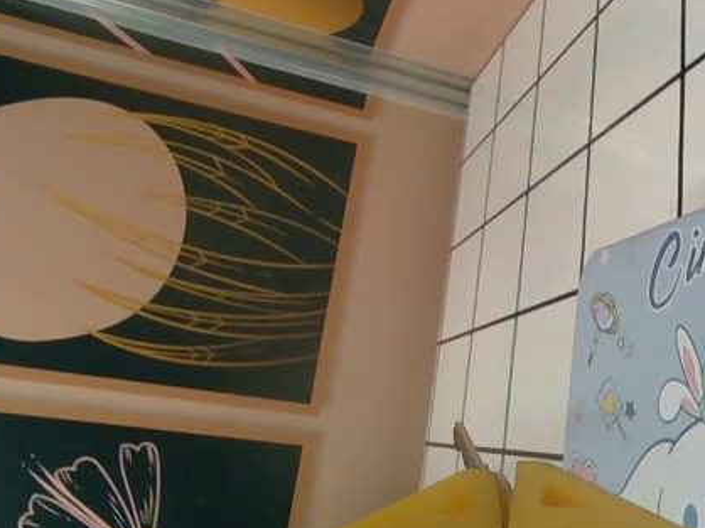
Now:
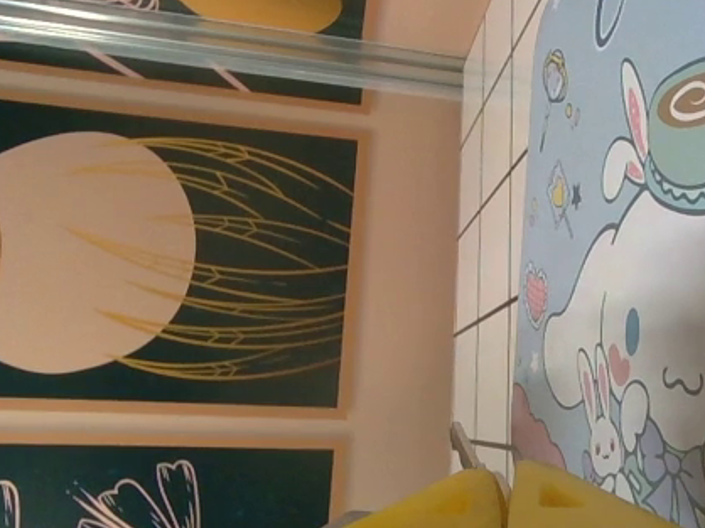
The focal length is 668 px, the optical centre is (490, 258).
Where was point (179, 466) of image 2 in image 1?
[143, 448]
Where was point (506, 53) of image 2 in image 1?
[528, 84]
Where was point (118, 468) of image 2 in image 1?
[79, 444]
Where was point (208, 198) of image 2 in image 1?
[203, 181]
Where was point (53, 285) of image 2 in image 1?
[32, 250]
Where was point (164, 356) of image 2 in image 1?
[140, 335]
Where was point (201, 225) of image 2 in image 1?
[193, 207]
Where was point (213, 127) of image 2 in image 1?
[215, 111]
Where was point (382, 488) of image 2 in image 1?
[346, 488]
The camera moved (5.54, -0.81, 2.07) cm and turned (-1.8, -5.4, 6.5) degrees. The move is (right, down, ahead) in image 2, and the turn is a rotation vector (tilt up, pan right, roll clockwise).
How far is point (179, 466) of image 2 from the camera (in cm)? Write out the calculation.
Same point in image 1: (143, 448)
Lens distortion: small
With the camera's turn undone = (143, 448) rotated by (1.8, 5.4, -6.5) degrees = (243, 451)
Parallax in x = 243 - 179 = 64 px
Pixels from centre = 243 - 490 = -247 px
Depth = (focal length * move right - pixels from centre * move ahead) / parallax = (668 * 5.54 - (-247) * 2.07) / 64 = (3700.72 - (-511.29)) / 64 = 4212.01 / 64 = 65.8 cm
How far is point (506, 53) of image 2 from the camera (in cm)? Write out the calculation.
Same point in image 1: (528, 84)
Lens distortion: small
With the camera's turn undone = (528, 84) rotated by (1.8, 5.4, -6.5) degrees = (571, 53)
Parallax in x = 571 - 506 = 65 px
Pixels from centre = 571 - 490 = 81 px
Depth = (focal length * move right - pixels from centre * move ahead) / parallax = (668 * 5.54 - 81 * 2.07) / 65 = (3700.72 - 167.67) / 65 = 3533.05 / 65 = 54.4 cm
